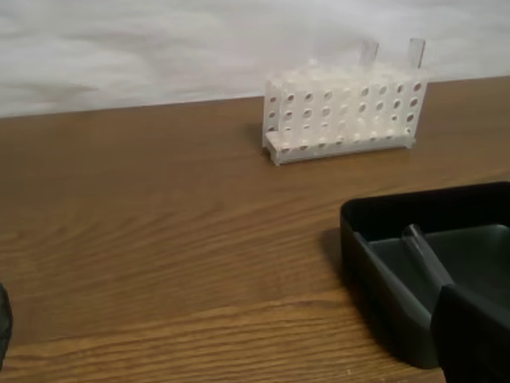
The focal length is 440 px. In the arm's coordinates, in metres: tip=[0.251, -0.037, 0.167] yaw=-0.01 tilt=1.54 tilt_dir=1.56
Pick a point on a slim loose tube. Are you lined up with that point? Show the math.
Slim loose tube: at (425, 253)
Where the gripper would land if lowered vertically: below the picture
Offset right in the picture ≈ 0.156 m
Offset up in the picture ≈ 0.212 m
Picture right, in the arm's axes = (cos(yaw), sin(yaw)) = (cos(-0.01), sin(-0.01)) = (1.000, -0.010)
Picture up, in the arm's axes = (-sin(yaw), cos(yaw)) = (0.010, 1.000)
Move = offset right × picture right + offset up × picture up = 0.156 × (1.000, -0.010) + 0.212 × (0.010, 1.000) = (0.158, 0.210) m
Goal = tip + move = (0.251, -0.037) + (0.158, 0.210) = (0.409, 0.173) m
Length of the move = √(0.158² + 0.210²) = 0.263 m
Lined up (within 0.02 m)? 0.263 ≥ 0.02, so no
